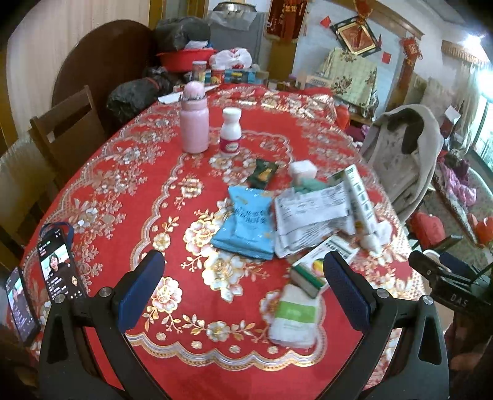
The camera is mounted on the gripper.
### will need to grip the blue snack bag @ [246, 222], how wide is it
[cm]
The physical width of the blue snack bag @ [246, 222] comes out to 5.6 centimeters.

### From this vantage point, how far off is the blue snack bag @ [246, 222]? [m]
The estimated depth of the blue snack bag @ [246, 222] from the camera is 0.280 meters.

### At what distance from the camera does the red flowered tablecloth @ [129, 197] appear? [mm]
The camera sees the red flowered tablecloth @ [129, 197] at a depth of 320 millimeters.

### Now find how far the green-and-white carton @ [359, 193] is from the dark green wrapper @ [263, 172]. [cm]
The segment joining the dark green wrapper @ [263, 172] and the green-and-white carton @ [359, 193] has a length of 19.0 centimeters.

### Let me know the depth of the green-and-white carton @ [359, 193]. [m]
From where the picture was taken, the green-and-white carton @ [359, 193] is about 0.266 meters away.

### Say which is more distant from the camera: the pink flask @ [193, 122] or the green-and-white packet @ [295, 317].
Of the pink flask @ [193, 122] and the green-and-white packet @ [295, 317], the one with the larger depth is the pink flask.

